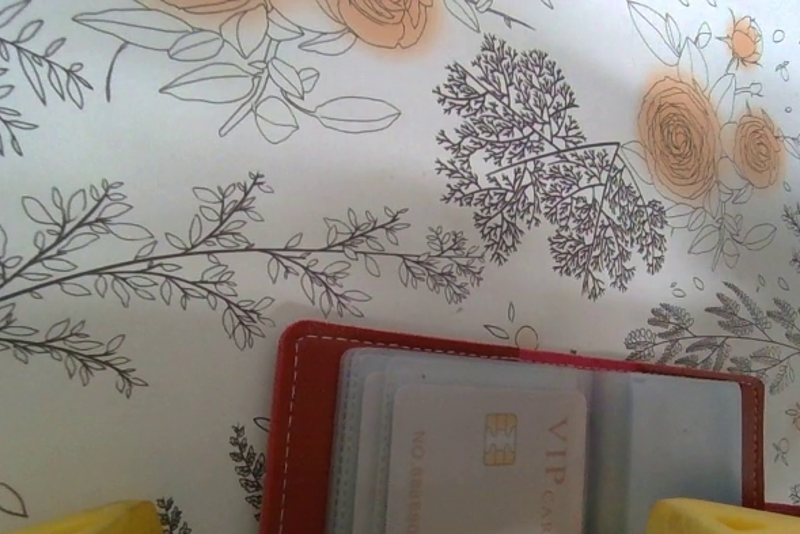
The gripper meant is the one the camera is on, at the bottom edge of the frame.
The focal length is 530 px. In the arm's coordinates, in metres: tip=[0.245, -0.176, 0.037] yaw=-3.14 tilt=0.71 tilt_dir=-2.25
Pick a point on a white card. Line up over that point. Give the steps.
White card: at (485, 481)
Spot straight below the gripper: (389, 503)
Gap right in the image ≈ 0.024 m
Gap up in the image ≈ 0.001 m
Image right, in the arm's axes = (cos(yaw), sin(yaw)) = (cos(-3.14), sin(-3.14)) = (-1.000, -0.002)
Image up, in the arm's axes = (-sin(yaw), cos(yaw)) = (0.002, -1.000)
Move = gap right * image right + gap up * image up = 0.024 * (-1.000, -0.002) + 0.001 * (0.002, -1.000) = (-0.024, -0.001) m
Target = tip + move = (0.245, -0.176) + (-0.024, -0.001) = (0.221, -0.177) m
Distance to move = sqrt((-0.024)^2 + (-0.001)^2) = 0.024 m
Already lined up (within 0.02 m)? 0.024 >= 0.02, so no
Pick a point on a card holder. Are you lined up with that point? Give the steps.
Card holder: at (298, 522)
Spot straight below the gripper: (389, 503)
Gap right in the image ≈ -0.017 m
Gap up in the image ≈ -0.003 m
Image right, in the arm's axes = (cos(yaw), sin(yaw)) = (cos(-3.14), sin(-3.14)) = (-1.000, -0.002)
Image up, in the arm's axes = (-sin(yaw), cos(yaw)) = (0.002, -1.000)
Move = gap right * image right + gap up * image up = -0.017 * (-1.000, -0.002) + (-0.003) * (0.002, -1.000) = (0.017, 0.003) m
Target = tip + move = (0.245, -0.176) + (0.017, 0.003) = (0.262, -0.173) m
Distance to move = sqrt(0.017^2 + 0.003^2) = 0.017 m
Lined up (within 0.02 m)? 0.017 < 0.02, so yes
